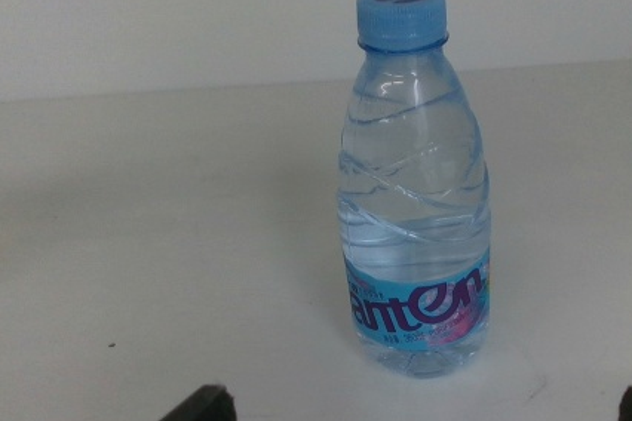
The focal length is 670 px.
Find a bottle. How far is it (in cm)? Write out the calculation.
Pixel: (413, 169)
Opposite edges: (340, 181), (487, 181)
Size in the image = 487 - 340 = 147 px
Physical size ≈ 6.0 cm
Depth = focal length · physical size / size in the image = 670 · 6.0 / 147 = 27.3 cm
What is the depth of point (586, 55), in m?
0.61
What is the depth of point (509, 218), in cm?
42.5
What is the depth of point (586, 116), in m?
0.53
